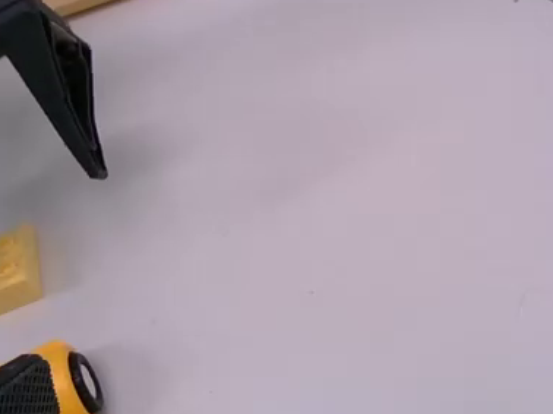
- How much distance separates the camera from point (44,255)?
1) 15.8 cm
2) 7.7 cm
3) 32.4 cm
- 3
- What distance separates point (410,407) from the camera?
1) 11.4 cm
2) 24.1 cm
3) 51.2 cm
- 2
- Report the point-to-point distance between point (44,255) and point (123,394).
1) 73.4 cm
2) 19.4 cm
3) 37.7 cm
4) 10.0 cm
- 4
- How far is point (365,247) from where the picture was taken?
1) 53.0 cm
2) 170.9 cm
3) 29.5 cm
4) 95.1 cm
- 3
- Find out if point (123,394) is farther than 11 cm from the camera
1) Yes
2) No
- 1
